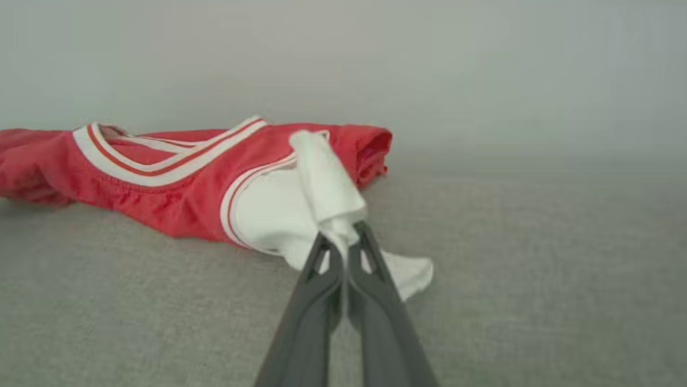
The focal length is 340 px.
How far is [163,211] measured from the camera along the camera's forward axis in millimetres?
228

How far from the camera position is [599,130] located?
34.4 centimetres

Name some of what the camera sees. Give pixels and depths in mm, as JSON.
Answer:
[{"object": "garment", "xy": [174, 179], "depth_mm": 222}]

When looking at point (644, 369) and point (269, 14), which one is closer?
point (644, 369)

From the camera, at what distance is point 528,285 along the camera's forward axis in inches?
7.21

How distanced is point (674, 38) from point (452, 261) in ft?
0.909

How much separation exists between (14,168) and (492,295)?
0.334 metres

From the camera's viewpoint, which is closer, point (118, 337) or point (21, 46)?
point (118, 337)

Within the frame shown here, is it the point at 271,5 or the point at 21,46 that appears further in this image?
the point at 21,46

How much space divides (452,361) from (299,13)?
30.1cm

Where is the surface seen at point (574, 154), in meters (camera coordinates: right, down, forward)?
(0.251, -0.043, 0.369)

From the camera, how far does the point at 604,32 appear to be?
282mm

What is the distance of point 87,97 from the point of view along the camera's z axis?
1.389 feet

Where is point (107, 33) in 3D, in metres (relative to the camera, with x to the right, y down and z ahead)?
(-0.248, -0.169, 0.355)

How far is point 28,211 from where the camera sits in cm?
26.7

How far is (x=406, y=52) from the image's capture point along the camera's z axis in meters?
0.322

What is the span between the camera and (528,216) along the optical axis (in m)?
0.221

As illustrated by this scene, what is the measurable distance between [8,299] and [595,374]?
336mm
